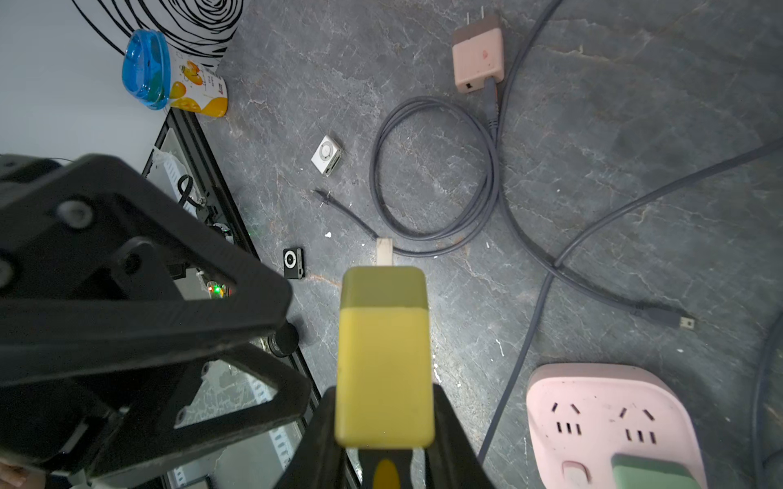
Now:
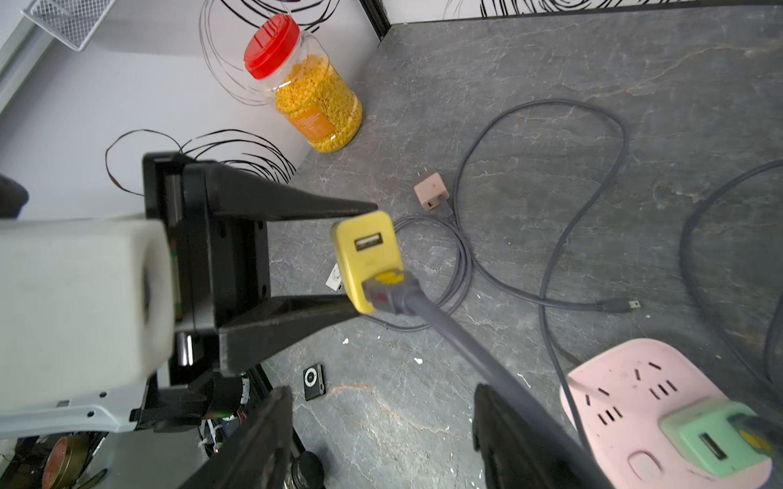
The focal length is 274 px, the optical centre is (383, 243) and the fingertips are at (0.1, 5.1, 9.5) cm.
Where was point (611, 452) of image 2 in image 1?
[550, 452]
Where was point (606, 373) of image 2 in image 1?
[589, 397]
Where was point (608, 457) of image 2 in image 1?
[546, 454]
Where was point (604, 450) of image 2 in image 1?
[545, 448]
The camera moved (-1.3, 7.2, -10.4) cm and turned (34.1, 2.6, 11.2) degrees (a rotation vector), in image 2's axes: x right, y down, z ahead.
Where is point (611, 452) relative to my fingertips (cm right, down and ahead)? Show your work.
In image 1: (550, 452)
Lens distortion: small
Corrected for the turn = (550, 452) rotated by (-34.1, -2.6, -11.2) degrees = (830, 875)
Parallax in y = 875 - 452 = 423 px
Pixels from centre = 875 - 243 = 632 px
Depth = (focal length * move down - pixels from centre * move ahead) / parallax = (274 * 7.2 - 632 * (-10.4)) / 423 = (1972.8 - (-6572.8)) / 423 = 8545.6 / 423 = 20.2 cm
Right of the camera ≈ 16.8 cm
Down from the camera ≈ 14.4 cm
Offset = (right, down, depth) - fingertips = (16.8, 14.4, 20.2) - (0.1, 5.1, 9.5) = (16.7, 9.3, 10.7) cm
Between the fingers? no
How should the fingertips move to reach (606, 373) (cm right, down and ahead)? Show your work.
In image 1: (589, 397)
Lens distortion: small
Corrected for the turn = (589, 397) rotated by (-34.1, -2.6, -11.2) degrees = (782, 655)
Parallax in y = 655 - 373 = 282 px
Pixels from centre = 655 - 243 = 412 px
Depth = (focal length * move down - pixels from centre * move ahead) / parallax = (274 * 7.2 - 412 * (-10.4)) / 282 = (1972.8 - (-4284.8)) / 282 = 6257.6 / 282 = 22.2 cm
Right of the camera ≈ 18.1 cm
Down from the camera ≈ 9.9 cm
Offset = (right, down, depth) - fingertips = (18.1, 9.9, 22.2) - (0.1, 5.1, 9.5) = (18.0, 4.8, 12.7) cm
Between the fingers? no
